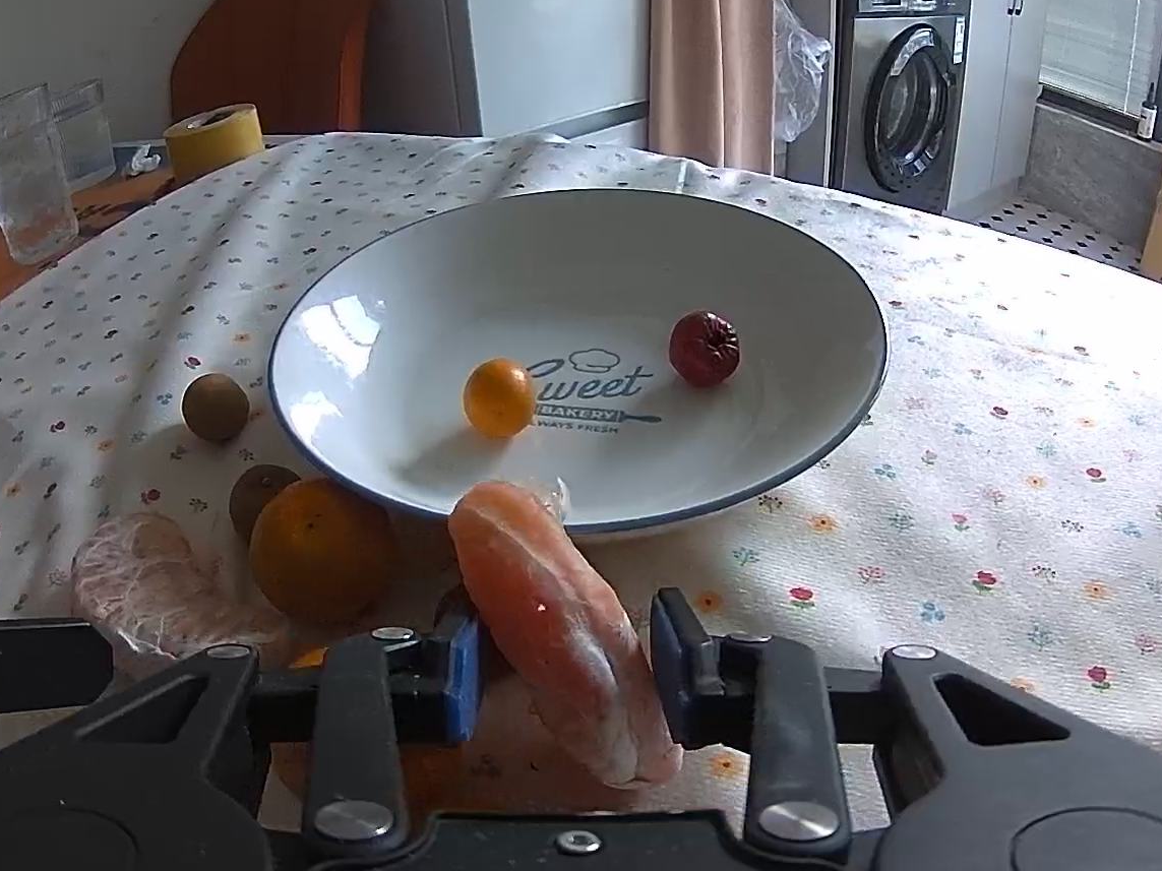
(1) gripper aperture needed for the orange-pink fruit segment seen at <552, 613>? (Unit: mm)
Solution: 20 mm
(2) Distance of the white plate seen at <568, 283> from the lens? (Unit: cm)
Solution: 31.4 cm
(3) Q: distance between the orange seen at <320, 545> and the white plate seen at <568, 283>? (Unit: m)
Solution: 0.171 m
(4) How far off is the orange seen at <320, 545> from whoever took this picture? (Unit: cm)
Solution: 18.2 cm
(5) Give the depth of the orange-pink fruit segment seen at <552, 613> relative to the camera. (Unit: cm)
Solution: 11.8 cm
